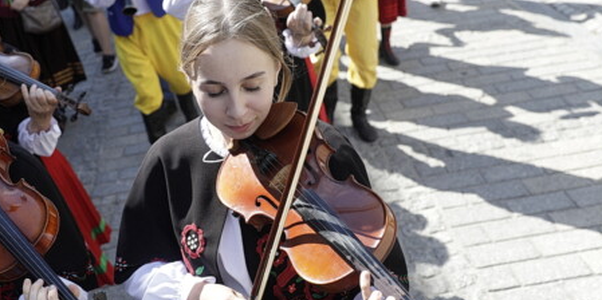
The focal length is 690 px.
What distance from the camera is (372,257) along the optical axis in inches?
60.4

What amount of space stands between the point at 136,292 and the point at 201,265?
23 cm

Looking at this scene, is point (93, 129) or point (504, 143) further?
point (93, 129)

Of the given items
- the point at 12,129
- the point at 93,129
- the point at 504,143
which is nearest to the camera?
the point at 12,129

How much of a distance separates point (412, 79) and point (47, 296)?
4407 mm

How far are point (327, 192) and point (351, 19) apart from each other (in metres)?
2.97

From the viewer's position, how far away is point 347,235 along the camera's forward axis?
61.5 inches

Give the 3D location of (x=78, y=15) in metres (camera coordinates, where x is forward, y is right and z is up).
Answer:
(8.15, -2.67, 1.62)

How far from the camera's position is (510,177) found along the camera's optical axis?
417cm

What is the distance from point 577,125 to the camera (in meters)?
4.61

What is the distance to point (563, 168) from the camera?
13.7ft

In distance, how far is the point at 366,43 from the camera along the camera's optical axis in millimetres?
4552

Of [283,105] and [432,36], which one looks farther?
[432,36]

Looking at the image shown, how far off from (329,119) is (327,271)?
258cm

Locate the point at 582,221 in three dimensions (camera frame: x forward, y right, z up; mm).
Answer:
(3686, 1438, -369)

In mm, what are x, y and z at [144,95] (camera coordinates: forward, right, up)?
(4517, -1036, 359)

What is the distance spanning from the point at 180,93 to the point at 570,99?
2.68 meters

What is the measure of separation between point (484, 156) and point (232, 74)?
3.12 m

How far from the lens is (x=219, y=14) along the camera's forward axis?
64.9 inches

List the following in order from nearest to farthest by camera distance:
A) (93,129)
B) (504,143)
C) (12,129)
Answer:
(12,129), (504,143), (93,129)

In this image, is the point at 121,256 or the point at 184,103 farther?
the point at 184,103

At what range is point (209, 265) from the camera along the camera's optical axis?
1.70 meters

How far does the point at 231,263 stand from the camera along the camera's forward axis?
5.70 ft
